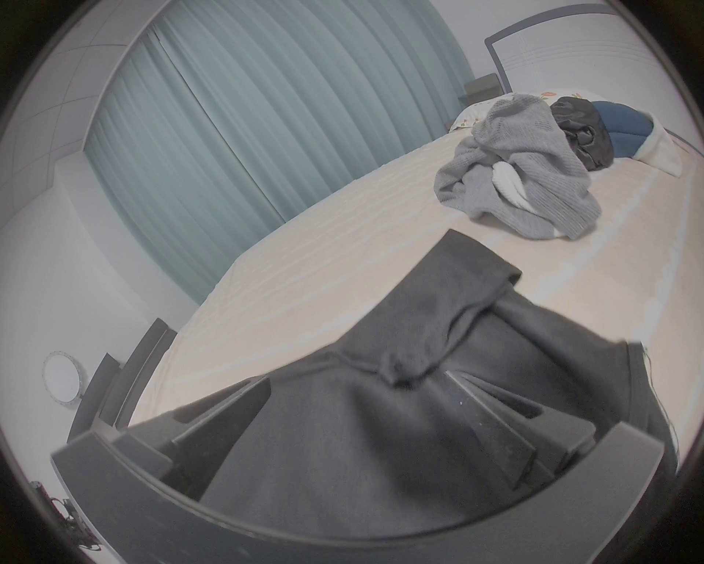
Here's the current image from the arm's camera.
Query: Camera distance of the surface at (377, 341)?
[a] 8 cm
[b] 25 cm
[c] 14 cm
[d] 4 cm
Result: c
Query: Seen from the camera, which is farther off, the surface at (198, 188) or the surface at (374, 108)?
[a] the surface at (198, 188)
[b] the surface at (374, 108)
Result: a
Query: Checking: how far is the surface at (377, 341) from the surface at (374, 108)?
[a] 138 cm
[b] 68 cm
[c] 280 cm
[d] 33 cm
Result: a
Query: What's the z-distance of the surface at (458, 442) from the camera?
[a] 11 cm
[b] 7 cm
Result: b
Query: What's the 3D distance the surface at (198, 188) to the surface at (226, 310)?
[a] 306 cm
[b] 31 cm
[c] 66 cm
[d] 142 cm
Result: d
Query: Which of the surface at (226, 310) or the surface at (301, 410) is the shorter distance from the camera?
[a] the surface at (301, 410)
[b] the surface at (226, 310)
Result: a
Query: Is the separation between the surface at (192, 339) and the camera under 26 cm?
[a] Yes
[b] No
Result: b
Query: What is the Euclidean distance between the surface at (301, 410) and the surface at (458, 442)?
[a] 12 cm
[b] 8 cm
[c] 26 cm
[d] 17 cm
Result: a
